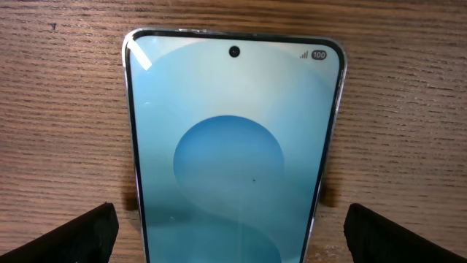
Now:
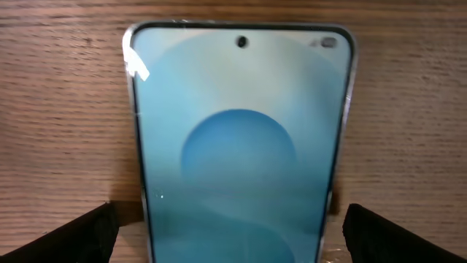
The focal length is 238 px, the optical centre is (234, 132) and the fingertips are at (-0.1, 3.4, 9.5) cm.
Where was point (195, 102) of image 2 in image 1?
[187, 108]
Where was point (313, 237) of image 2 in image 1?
[300, 237]
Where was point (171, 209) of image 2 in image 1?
[163, 205]
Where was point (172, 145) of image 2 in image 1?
[165, 147]
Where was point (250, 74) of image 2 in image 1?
[241, 82]
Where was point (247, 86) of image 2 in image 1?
[238, 94]
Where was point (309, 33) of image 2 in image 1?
[301, 45]
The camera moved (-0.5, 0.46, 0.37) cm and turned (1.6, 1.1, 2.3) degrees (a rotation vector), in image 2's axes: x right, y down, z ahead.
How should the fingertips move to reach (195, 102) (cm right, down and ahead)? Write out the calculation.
Same point in image 1: (187, 108)
Lens distortion: small
Without the rotation = (187, 108) rotated by (-1.6, -1.1, -2.3) degrees = (182, 117)
Disparity in y = 117 - 102 = 15 px
Pixels from centre = 117 - 132 = -15 px
Depth = (focal length · move down - pixels from centre · move ahead) / disparity = (238 · 0.46 - (-15) · 0.37) / 15 = (109.48 - (-5.55)) / 15 = 115.03 / 15 = 7.7 cm
Right of the camera = (x - centre x) · depth / focal length = (195 - 234) · 7.7 / 238 = -1.3 cm
Down from the camera = (y - centre y) · depth / focal length = (102 - 132) · 7.7 / 238 = -1.0 cm
From the fingertips = (right, down, depth) - fingertips = (-1.3, -1.0, 7.7) - (-0.1, 3.4, 9.5) = (-1.2, -4.4, -1.8) cm
Between the fingers? no
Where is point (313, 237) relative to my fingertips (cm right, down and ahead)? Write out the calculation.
Same point in image 1: (300, 237)
Lens distortion: small
Without the rotation = (300, 237) rotated by (-1.6, -1.1, -2.3) degrees = (300, 242)
Disparity in x = 300 - 313 = -13 px
Pixels from centre = 300 - 234 = 66 px
Depth = (focal length · move right - pixels from centre · move ahead) / disparity = (238 · (-0.5) - 66 · 0.37) / (-13) = (-119 - 24.42) / (-13) = -143.42 / (-13) = 11.0 cm
Right of the camera = (x - centre x) · depth / focal length = (313 - 234) · 11.0 / 238 = 3.7 cm
Down from the camera = (y - centre y) · depth / focal length = (237 - 132) · 11.0 / 238 = 4.9 cm
From the fingertips = (right, down, depth) - fingertips = (3.7, 4.9, 11.0) - (-0.1, 3.4, 9.5) = (3.8, 1.5, 1.5) cm
Between the fingers? no
